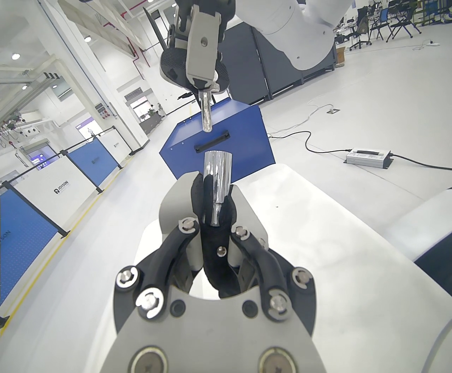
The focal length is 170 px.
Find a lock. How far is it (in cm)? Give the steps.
Pixel: (217, 166)
Edges: (215, 212), (218, 151)
Size in pixels = √((218 - 215)² + (212 - 151)²) = 61 px
Physical size ≈ 4.1 cm
Depth = focal length × physical size / size in pixels = 170 × 4.1 / 61 = 11.4 cm
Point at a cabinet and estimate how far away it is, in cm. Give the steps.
Pixel: (243, 140)
Edges: (169, 168), (264, 124)
Size in pixels = √((264 - 169)² + (168 - 124)²) = 105 px
Physical size ≈ 40.3 cm
Depth = focal length × physical size / size in pixels = 170 × 40.3 / 105 = 65.2 cm
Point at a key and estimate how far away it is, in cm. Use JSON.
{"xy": [206, 114], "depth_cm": 13.4}
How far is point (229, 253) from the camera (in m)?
0.092
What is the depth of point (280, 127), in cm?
247.4
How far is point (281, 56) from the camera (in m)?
3.391
